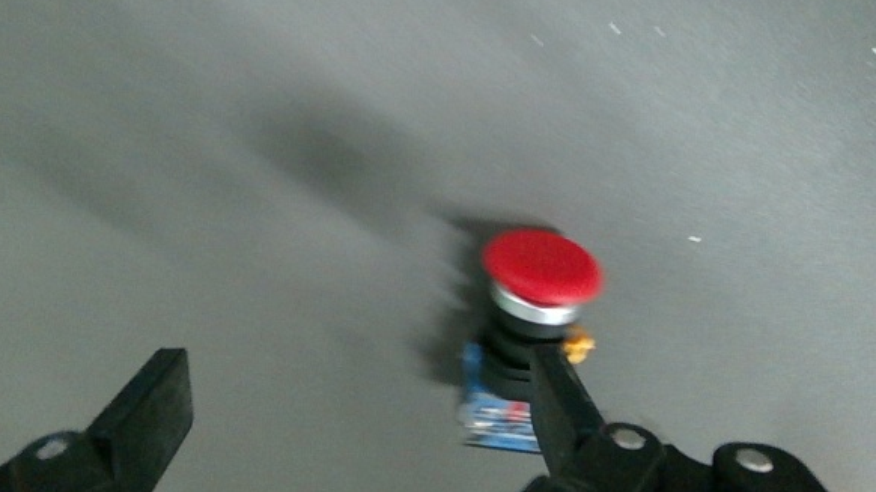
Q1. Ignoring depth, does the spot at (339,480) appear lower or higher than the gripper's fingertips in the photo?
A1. The spot at (339,480) is lower in the photo.

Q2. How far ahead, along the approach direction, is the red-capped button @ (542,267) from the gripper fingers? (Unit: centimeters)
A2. Close to 2.9 cm.

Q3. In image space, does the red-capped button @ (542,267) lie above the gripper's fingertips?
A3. Yes.

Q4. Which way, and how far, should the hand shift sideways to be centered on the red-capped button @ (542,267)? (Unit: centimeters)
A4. Around 5.7 cm right.

